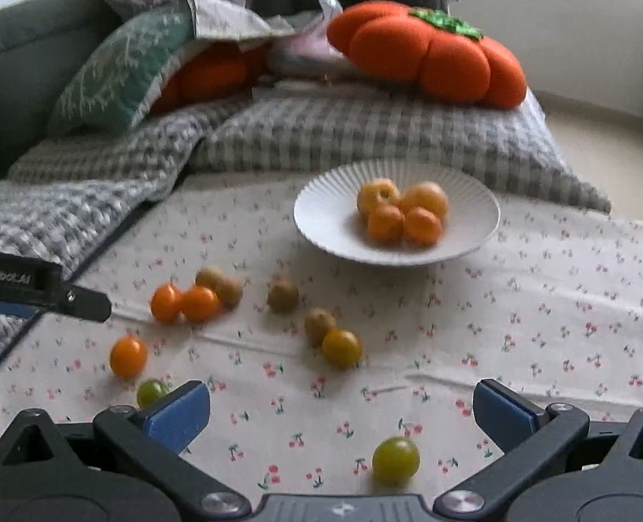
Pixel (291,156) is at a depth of 57.9 cm.
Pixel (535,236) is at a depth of 43.3 cm.
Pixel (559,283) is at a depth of 36.7 cm.
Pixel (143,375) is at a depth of 31.9 cm.
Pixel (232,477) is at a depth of 24.2 cm.
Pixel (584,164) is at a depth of 145.5 cm.
